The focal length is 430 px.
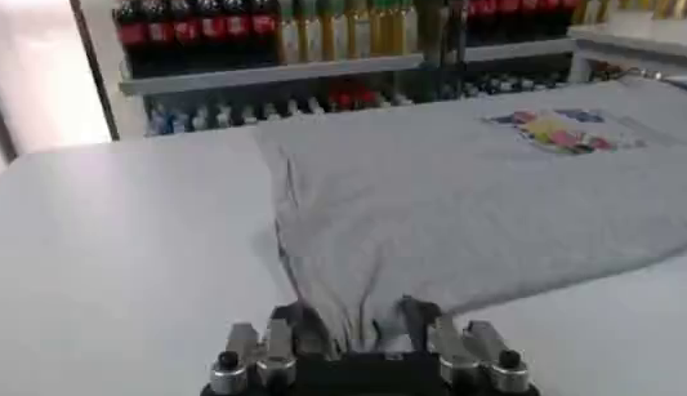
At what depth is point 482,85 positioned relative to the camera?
154.4cm

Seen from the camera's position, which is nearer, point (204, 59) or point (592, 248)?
point (592, 248)

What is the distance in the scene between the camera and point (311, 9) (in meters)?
1.215

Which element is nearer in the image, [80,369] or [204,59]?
[80,369]

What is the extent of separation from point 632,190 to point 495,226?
132 millimetres

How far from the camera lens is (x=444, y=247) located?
11.03 inches

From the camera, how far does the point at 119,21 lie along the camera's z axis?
43.65 inches

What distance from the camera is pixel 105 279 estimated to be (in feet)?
0.866

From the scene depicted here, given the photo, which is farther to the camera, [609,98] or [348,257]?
[609,98]

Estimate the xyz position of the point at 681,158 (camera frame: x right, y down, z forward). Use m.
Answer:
(0.308, -0.036, 0.396)

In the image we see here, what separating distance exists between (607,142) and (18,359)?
0.512m

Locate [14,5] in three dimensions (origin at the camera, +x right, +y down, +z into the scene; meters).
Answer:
(-1.231, -0.718, 1.560)

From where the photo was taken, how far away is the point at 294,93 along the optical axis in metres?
1.493

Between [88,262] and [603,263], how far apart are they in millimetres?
331

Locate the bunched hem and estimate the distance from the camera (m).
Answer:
(353, 314), 0.223 m

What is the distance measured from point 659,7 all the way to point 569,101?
1.269 meters

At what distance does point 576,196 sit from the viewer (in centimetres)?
33.9

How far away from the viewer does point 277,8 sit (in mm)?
1203
